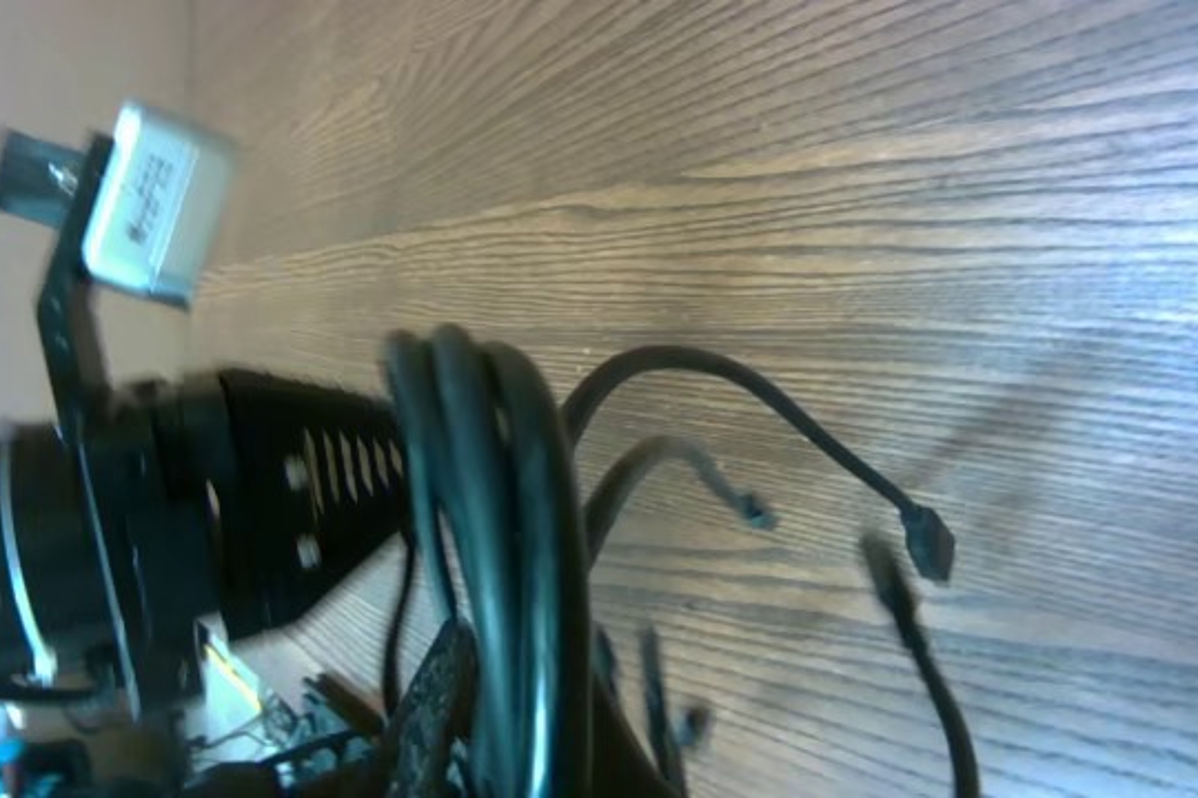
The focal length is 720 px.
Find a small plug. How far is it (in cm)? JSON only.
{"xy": [930, 541], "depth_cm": 25.4}
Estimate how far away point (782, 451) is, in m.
0.297
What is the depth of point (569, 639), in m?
0.068
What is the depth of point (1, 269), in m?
0.784
